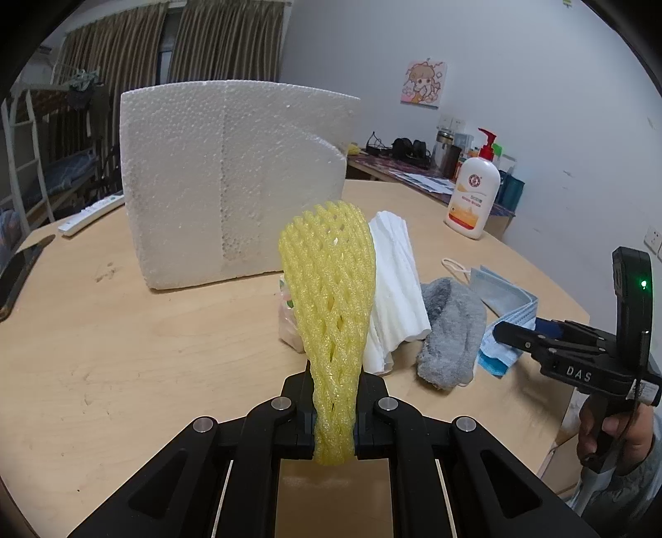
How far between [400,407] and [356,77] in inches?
84.20

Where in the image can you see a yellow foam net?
(329, 282)

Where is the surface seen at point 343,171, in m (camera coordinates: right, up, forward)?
(0.009, 0.095, 0.195)

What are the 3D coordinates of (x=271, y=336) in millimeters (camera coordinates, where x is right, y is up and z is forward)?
(-42, -34, 171)

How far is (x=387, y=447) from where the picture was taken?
0.211 feet

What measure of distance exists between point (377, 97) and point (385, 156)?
0.679 m

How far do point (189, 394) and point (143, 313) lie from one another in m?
0.086

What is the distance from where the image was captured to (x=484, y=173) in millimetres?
340

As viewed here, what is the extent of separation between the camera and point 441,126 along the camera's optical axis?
1053 mm

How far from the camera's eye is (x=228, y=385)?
134mm

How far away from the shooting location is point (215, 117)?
12.2 centimetres

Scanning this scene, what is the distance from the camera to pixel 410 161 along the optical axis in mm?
1096

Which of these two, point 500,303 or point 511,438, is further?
point 500,303

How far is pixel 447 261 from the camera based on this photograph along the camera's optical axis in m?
0.311

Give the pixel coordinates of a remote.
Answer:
(91, 215)

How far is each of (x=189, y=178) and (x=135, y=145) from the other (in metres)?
0.047

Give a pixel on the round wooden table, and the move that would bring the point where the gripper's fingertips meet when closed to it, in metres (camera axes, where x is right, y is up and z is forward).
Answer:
[124,352], offset (-0.144, -0.010, -0.001)

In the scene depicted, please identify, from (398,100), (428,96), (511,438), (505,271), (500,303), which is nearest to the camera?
(511,438)

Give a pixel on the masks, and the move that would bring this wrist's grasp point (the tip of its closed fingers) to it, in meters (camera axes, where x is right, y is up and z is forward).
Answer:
[509, 298], offset (0.182, 0.024, 0.086)

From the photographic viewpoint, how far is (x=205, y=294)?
0.628 ft

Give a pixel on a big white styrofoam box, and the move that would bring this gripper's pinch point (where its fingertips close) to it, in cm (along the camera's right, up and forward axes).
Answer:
(224, 178), offset (-7.4, 11.0, 2.2)

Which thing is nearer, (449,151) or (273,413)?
(273,413)
